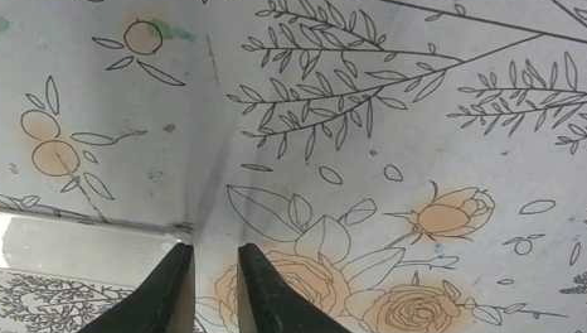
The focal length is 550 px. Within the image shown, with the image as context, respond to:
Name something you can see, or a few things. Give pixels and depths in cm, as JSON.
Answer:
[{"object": "short white strip", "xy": [74, 246], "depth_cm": 15.2}]

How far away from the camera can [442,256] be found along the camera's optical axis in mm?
159

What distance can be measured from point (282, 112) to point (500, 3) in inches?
1.99

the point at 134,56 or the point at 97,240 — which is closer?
the point at 134,56

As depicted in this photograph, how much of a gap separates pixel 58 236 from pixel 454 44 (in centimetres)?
11.5

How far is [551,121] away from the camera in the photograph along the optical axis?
5.36 inches

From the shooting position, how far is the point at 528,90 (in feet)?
0.43

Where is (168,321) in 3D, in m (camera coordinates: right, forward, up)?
(-0.022, 0.091, -0.027)

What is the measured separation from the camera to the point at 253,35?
120mm

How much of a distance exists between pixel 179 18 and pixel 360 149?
54 millimetres

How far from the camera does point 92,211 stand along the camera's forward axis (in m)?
0.14

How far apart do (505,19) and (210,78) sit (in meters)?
0.06

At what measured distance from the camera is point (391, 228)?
0.15m

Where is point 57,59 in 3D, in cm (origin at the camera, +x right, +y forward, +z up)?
(-5.4, 12.0, 2.5)

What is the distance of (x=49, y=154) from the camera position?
134 millimetres

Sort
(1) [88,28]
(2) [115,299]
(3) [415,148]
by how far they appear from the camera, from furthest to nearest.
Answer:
1. (2) [115,299]
2. (3) [415,148]
3. (1) [88,28]

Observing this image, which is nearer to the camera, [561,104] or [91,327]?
[91,327]

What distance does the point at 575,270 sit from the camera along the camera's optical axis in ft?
0.54
